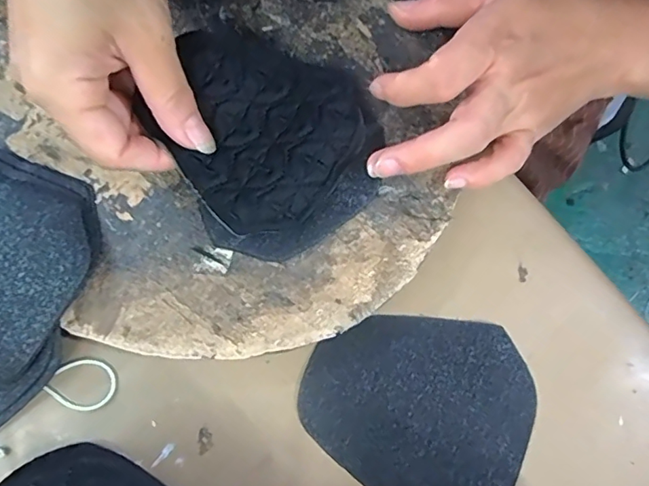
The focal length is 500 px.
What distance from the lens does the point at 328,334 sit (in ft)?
0.78

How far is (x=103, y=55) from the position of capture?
0.689ft

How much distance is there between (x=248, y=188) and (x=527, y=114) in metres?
0.14

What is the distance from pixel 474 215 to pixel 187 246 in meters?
0.15

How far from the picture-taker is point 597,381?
24.7 cm

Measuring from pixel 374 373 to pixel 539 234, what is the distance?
11.7cm

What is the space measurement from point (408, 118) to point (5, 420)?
0.796 ft

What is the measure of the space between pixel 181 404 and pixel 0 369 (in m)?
0.08

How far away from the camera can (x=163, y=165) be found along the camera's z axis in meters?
0.24

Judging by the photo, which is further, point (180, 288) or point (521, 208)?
point (521, 208)

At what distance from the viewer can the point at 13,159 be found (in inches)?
10.06

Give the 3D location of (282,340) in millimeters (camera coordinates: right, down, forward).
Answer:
(-19, 46, 237)

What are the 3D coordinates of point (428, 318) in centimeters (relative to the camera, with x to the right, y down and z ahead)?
(5.4, 3.8, 25.4)

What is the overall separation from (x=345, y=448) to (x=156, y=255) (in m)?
0.13

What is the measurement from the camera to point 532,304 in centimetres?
25.4

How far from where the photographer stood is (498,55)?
0.23 metres

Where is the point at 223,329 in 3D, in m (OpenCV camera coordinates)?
(-0.047, 0.040, 0.239)

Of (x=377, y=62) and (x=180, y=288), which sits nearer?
(x=180, y=288)

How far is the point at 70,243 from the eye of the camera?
0.24 m

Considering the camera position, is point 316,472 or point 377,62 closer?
point 316,472

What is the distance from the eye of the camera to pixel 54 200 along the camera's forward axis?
24.5 centimetres
